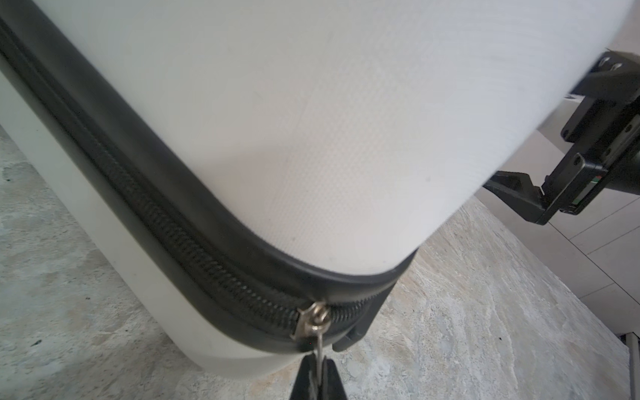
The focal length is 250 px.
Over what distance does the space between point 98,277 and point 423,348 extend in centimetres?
27.0

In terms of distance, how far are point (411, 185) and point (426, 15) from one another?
0.029 m

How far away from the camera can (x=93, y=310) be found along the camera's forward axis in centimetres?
14.6

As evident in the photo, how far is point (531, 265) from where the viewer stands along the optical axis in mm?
471

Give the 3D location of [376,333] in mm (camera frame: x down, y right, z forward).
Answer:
(113, 51, 220)

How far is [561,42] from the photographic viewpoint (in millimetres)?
49

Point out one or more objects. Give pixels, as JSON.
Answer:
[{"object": "zipper slider", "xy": [313, 321]}]

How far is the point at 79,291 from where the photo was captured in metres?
0.149

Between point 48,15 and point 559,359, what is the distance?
0.536 m

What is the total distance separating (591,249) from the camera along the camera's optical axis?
55.5 centimetres

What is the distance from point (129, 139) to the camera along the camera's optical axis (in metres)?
0.067

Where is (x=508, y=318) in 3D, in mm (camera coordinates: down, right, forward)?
(150, 253, 333)

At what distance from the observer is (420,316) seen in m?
0.258

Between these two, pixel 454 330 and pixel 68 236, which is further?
pixel 454 330

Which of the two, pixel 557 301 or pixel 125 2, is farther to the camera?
pixel 557 301

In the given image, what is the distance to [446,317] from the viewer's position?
274mm

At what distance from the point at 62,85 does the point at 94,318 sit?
0.134 meters

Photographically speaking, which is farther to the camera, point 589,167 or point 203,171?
point 589,167
